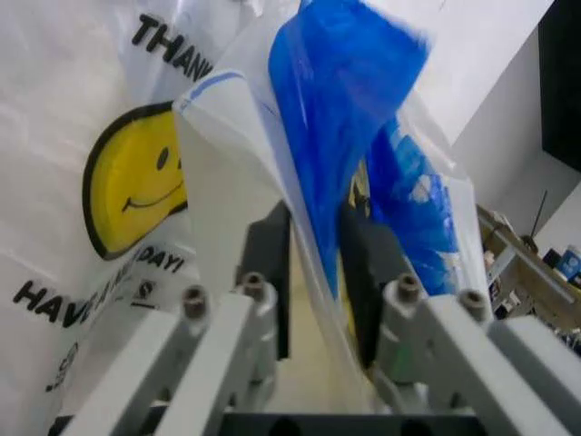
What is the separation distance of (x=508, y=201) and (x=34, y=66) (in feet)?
18.88

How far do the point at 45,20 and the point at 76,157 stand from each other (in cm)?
6.7

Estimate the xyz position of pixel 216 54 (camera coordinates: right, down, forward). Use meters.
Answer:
(-0.063, -0.108, 0.250)

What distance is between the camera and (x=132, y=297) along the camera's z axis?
1.061 ft

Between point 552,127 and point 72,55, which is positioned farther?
point 552,127

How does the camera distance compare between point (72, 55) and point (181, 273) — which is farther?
point (181, 273)

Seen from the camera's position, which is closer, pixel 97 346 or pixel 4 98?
pixel 4 98

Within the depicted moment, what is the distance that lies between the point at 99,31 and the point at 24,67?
0.05m

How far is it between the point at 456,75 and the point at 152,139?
0.48 meters

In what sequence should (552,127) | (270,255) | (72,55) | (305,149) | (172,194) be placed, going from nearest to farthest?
(270,255) < (305,149) < (72,55) < (172,194) < (552,127)

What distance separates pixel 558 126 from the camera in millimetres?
4263

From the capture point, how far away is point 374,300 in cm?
9.0

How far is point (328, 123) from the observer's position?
14.1cm

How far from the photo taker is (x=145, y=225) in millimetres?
260

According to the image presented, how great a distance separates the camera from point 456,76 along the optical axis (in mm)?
482

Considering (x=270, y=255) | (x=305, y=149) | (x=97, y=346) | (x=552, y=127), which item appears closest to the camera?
(x=270, y=255)

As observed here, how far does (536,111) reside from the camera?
422.9 cm

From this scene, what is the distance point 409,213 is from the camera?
138mm

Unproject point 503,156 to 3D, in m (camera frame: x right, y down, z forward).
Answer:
(3.084, -0.716, 4.234)

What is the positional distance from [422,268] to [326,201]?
5.1 cm

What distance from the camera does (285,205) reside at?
0.13 m

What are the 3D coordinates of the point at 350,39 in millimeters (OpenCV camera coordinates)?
(33, -74, 158)

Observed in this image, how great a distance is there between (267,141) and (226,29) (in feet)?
0.50
